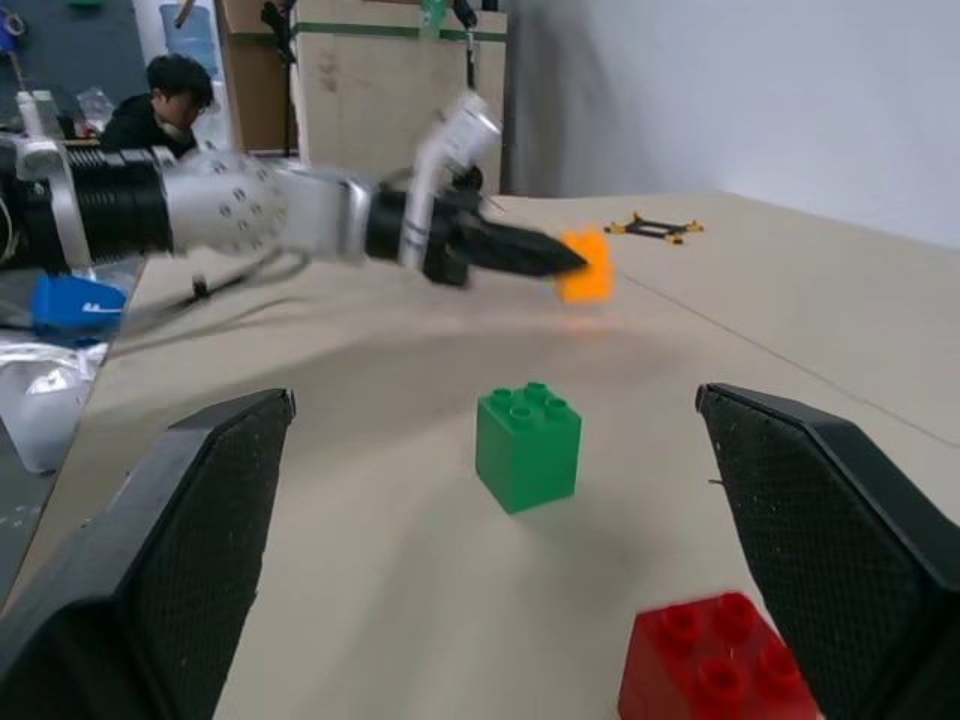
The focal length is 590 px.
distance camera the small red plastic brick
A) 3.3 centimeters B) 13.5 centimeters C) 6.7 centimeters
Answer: B
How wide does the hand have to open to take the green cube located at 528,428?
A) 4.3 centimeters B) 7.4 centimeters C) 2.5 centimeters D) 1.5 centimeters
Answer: A
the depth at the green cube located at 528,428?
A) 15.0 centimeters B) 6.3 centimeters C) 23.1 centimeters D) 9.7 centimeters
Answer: C
